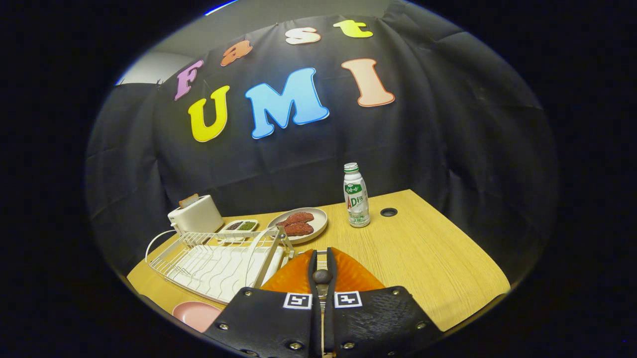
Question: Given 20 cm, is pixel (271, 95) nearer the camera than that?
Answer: No.

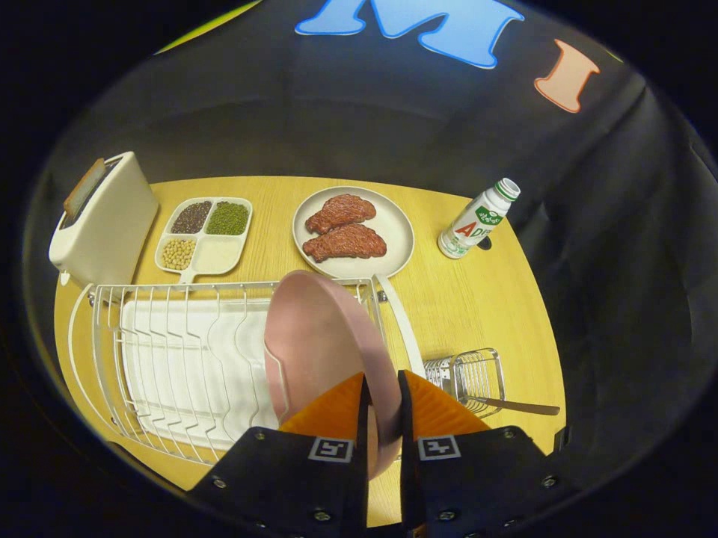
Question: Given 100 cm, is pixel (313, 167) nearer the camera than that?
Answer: Yes.

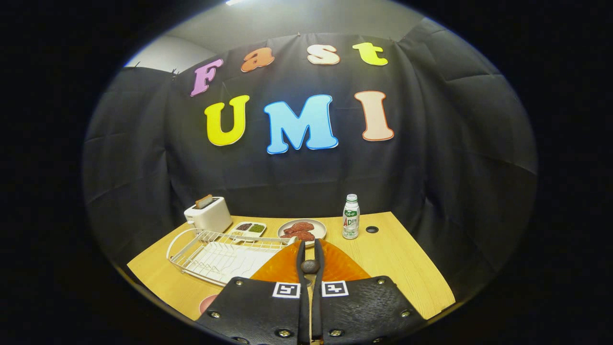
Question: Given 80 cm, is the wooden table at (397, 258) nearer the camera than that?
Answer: Yes.

